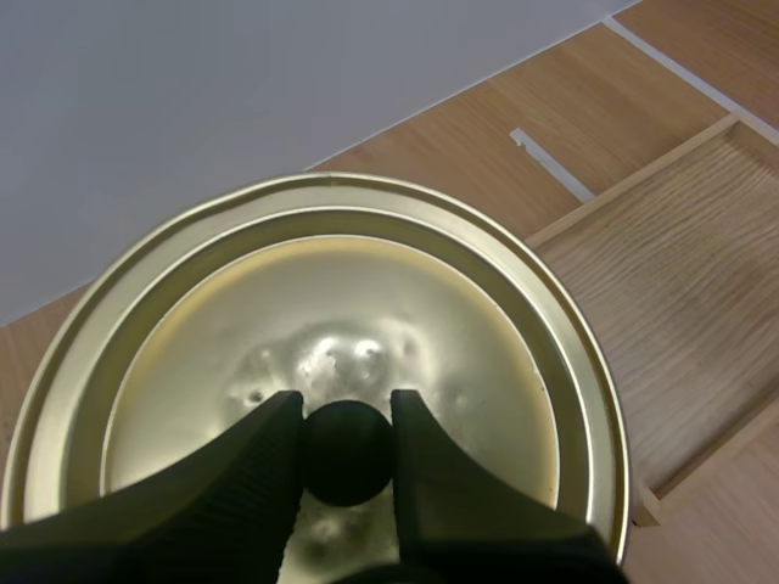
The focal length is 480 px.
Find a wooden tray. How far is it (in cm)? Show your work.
Location: (666, 260)
Opposite edges: (644, 168), (748, 442)
Apparent span = sqrt((748 - 644)^2 + (442 - 168)^2) = 293 px
Actual span ≈ 18.3 cm
Depth = focal length * actual span / apparent span = 480 * 18.3 / 293 = 30.0 cm
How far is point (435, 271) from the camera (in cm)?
15.6
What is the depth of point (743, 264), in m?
0.307
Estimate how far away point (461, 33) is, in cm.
34.2
